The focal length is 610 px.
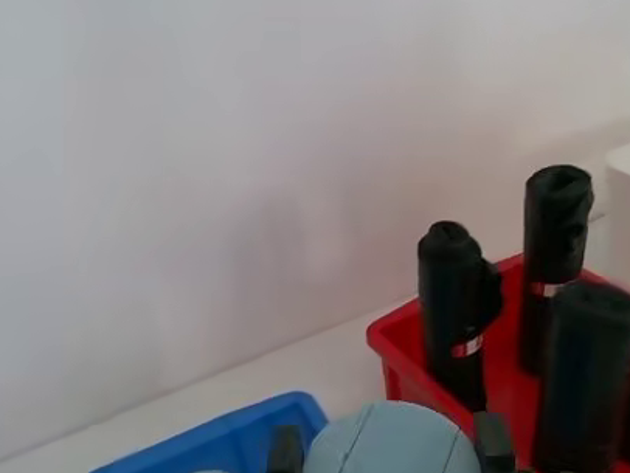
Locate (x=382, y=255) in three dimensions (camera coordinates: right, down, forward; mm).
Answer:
(61, 17, 543)

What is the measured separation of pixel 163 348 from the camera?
1.579 ft

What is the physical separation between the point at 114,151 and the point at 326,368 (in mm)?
238

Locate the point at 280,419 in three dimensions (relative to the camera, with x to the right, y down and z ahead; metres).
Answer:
(-0.021, 0.111, 0.373)

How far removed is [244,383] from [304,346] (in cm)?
6.3

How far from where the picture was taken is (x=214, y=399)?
489 mm

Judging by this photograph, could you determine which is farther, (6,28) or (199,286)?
(199,286)

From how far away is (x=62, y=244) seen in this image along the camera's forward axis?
415 millimetres

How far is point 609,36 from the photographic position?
55.6 centimetres

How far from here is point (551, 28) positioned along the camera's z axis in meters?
0.523

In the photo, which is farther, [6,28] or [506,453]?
[6,28]

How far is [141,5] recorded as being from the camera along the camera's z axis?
377mm

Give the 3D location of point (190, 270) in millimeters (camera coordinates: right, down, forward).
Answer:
(-92, 26, 465)

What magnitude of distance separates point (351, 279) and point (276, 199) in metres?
0.111

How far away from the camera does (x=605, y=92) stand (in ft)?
1.918

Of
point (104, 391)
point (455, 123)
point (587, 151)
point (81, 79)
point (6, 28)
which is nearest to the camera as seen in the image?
point (6, 28)

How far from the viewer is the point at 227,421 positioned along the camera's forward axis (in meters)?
0.367

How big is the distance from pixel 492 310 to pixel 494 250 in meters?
0.258

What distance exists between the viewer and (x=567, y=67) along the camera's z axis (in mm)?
550

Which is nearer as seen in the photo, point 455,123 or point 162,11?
point 162,11

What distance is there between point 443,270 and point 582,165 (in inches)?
13.96

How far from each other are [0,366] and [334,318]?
0.260 meters

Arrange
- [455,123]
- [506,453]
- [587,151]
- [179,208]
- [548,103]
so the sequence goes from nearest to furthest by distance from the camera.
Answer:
[506,453] → [179,208] → [455,123] → [548,103] → [587,151]
